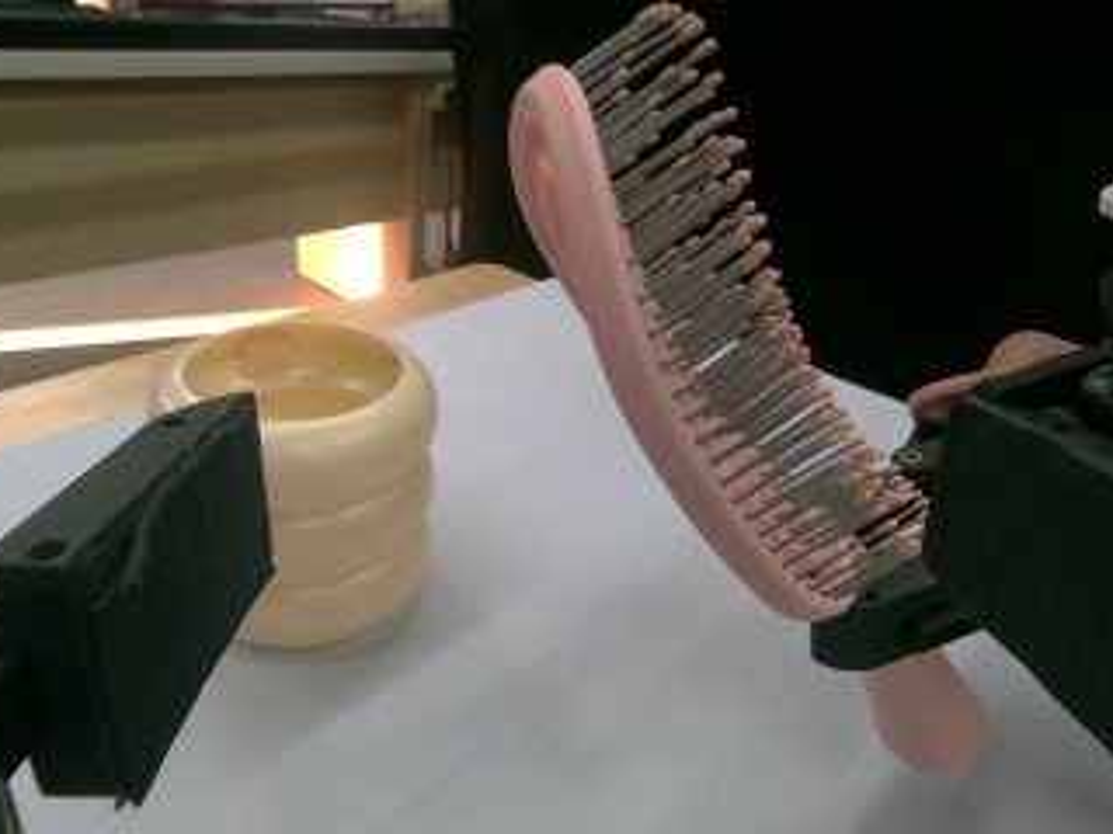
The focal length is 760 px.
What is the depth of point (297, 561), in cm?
26.1
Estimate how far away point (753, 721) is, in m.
0.279
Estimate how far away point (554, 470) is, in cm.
40.5
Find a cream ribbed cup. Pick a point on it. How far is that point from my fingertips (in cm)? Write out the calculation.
Where the fingertips would meet: pixel (585, 430), depth: about 11.2 cm
Cream ribbed cup: pixel (342, 387), depth: about 31.5 cm
Forward = object depth - fingertip depth = 31.5 - 11.2 = 20.3 cm
Right of the fingertips: about -8.3 cm
Down from the fingertips: about -1.4 cm
Straight-line distance = sqrt(forward^2 + right^2 + down^2) = sqrt(20.3^2 + (-8.3)^2 + (-1.4)^2) = 22.0 cm
